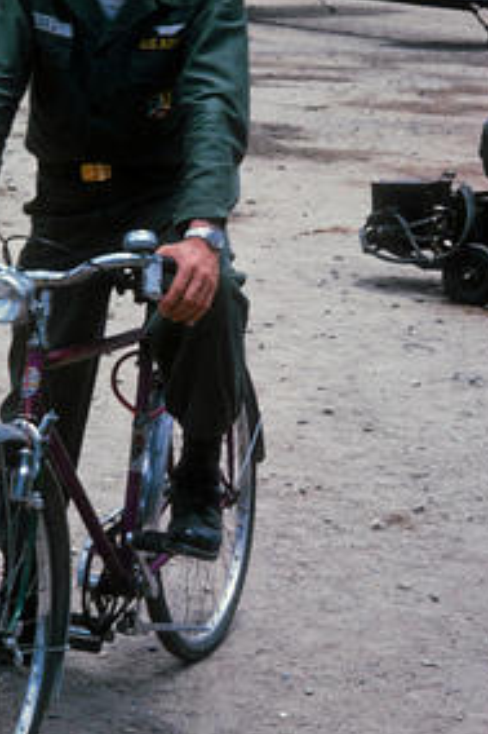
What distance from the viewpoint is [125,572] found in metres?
4.73

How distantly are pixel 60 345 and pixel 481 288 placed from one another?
6142mm

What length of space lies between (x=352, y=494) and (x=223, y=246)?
2.72 meters

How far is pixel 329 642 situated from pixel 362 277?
5.78 metres

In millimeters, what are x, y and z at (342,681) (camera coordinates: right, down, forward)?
(283, 909, 5224)

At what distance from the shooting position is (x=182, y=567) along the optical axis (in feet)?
18.3

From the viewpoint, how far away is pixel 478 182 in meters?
14.8

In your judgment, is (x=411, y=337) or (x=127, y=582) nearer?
(x=127, y=582)

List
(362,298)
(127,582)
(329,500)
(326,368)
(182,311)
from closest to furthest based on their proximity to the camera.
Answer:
(182,311) → (127,582) → (329,500) → (326,368) → (362,298)

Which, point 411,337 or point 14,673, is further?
point 411,337

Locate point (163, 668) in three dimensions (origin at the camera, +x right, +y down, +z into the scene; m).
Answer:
(-0.24, 0.89, 5.27)

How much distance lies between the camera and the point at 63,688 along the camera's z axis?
5.08m

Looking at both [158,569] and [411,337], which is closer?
[158,569]

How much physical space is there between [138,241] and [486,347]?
575 cm

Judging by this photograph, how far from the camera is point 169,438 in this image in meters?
4.85

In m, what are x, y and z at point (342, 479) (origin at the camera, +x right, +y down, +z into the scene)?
(0.39, 0.44, 7.11)

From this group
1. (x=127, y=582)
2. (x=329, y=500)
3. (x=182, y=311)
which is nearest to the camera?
(x=182, y=311)

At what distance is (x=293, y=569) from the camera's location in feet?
20.0

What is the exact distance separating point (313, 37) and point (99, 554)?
25369mm

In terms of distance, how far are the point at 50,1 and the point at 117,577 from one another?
1.51 metres

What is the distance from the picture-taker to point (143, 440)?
477 cm

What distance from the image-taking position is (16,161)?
46.9 feet

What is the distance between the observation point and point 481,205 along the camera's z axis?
34.9ft
